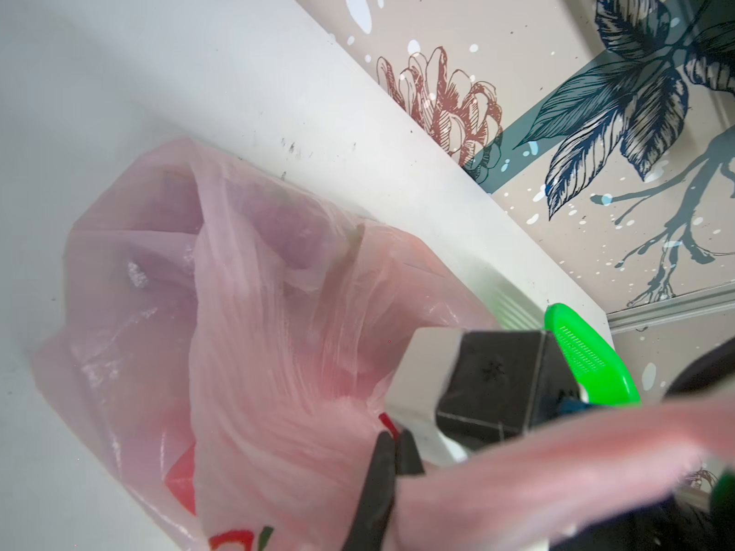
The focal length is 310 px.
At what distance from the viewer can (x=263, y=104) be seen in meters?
0.315

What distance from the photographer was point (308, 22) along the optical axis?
405 millimetres

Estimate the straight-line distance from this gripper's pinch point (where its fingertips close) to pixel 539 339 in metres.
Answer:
0.058

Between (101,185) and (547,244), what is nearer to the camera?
(101,185)

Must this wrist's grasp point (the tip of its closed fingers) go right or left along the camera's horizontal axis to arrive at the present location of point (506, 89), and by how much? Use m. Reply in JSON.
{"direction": "right", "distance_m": 0.205}

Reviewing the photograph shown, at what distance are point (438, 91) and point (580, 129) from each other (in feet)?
0.789

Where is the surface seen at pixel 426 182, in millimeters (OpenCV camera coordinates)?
(89, -131, 454)

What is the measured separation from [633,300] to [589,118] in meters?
0.550

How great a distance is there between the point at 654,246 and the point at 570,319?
0.449 metres

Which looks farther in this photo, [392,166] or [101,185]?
[392,166]

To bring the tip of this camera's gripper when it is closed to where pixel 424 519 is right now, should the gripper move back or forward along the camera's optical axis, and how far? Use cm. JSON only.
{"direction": "back", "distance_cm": 3.2}

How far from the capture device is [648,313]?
75.9cm

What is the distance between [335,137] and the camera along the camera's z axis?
36.4 cm

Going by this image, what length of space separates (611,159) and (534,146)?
13.6 cm

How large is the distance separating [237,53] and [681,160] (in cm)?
67.7

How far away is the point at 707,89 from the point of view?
0.393 meters

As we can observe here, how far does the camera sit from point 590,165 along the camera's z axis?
517mm

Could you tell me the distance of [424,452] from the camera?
0.374 feet

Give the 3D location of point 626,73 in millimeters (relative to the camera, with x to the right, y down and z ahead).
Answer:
(367, -267, 402)

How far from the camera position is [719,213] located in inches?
20.79

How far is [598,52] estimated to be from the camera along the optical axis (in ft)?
1.283

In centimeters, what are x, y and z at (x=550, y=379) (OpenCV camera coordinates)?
(6.0, 3.2, 9.8)

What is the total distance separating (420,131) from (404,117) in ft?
0.115

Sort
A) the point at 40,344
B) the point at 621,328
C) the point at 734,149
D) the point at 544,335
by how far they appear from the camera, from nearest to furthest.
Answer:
the point at 544,335
the point at 40,344
the point at 734,149
the point at 621,328

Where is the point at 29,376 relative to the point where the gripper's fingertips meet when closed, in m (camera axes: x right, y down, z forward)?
(-0.173, -0.003, 0.074)

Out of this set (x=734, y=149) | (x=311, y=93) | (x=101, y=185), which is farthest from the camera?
(x=734, y=149)

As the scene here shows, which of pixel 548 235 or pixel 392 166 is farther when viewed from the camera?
pixel 548 235
